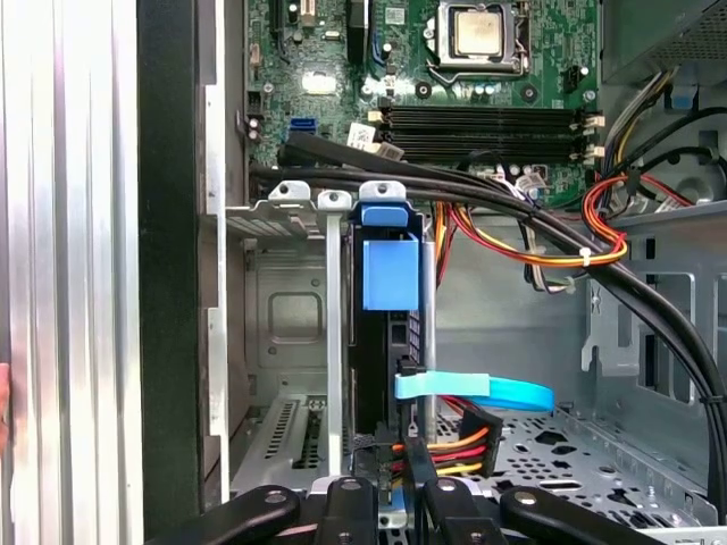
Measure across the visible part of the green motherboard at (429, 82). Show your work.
Physical size ~ 24.5 cm
Endpoints: (248, 82), (596, 82)
Size in the image = 596 - 248 = 348 px
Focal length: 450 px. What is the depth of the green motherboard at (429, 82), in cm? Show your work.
Distance = focal length * physical size / size in the image = 450 * 24.5 / 348 = 31.7 cm
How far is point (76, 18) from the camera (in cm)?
31.0
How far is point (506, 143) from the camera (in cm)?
30.8
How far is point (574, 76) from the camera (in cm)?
30.7
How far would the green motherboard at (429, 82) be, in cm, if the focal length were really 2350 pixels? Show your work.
Distance = focal length * physical size / size in the image = 2350 * 24.5 / 348 = 165.4 cm
